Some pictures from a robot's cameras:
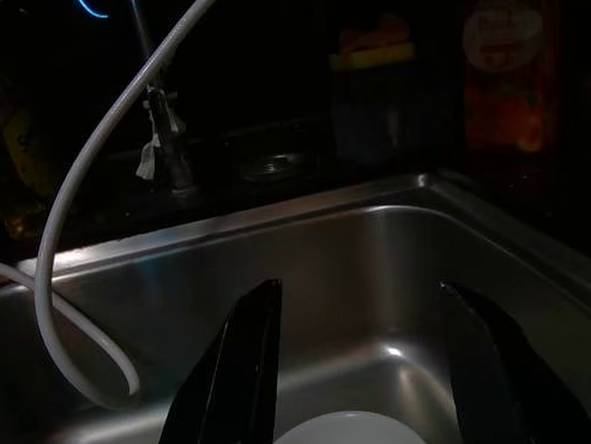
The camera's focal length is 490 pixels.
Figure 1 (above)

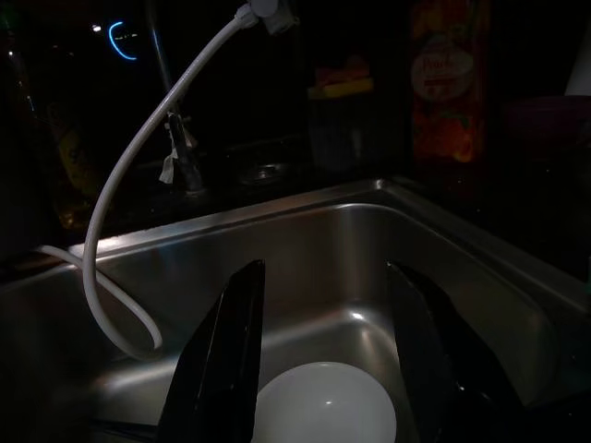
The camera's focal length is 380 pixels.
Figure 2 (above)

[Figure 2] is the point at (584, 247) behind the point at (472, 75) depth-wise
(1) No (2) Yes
1
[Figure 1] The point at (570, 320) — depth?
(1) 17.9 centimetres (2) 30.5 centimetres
2
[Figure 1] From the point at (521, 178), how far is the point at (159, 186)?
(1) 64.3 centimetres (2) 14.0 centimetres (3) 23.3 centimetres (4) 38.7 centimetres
4
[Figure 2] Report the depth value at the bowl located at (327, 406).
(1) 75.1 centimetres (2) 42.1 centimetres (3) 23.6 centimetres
2
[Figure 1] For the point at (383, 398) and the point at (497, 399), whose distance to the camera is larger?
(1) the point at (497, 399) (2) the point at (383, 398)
2
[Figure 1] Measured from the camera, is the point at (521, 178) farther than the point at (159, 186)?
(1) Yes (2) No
2
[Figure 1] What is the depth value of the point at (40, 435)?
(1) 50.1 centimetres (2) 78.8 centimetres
1
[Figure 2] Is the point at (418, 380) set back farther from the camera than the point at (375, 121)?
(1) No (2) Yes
1
